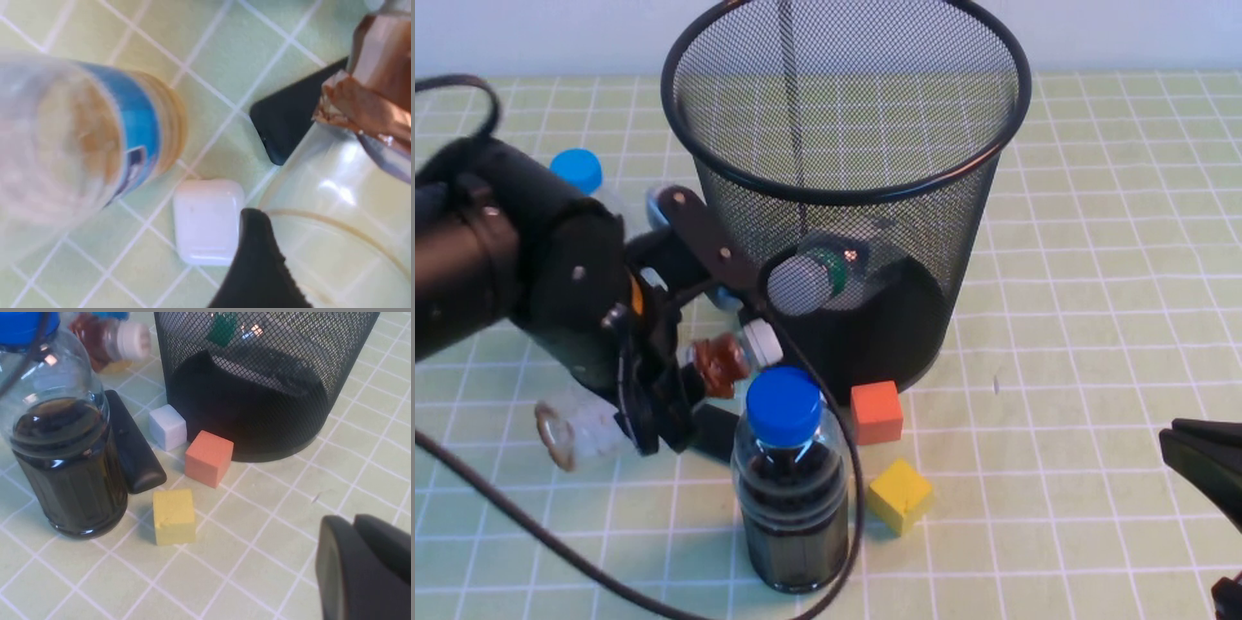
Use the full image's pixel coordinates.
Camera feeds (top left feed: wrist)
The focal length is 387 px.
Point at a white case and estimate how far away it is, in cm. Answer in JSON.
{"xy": [208, 221], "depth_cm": 22.6}
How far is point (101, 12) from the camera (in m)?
0.239
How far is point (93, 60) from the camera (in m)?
0.246
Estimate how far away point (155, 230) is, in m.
0.257
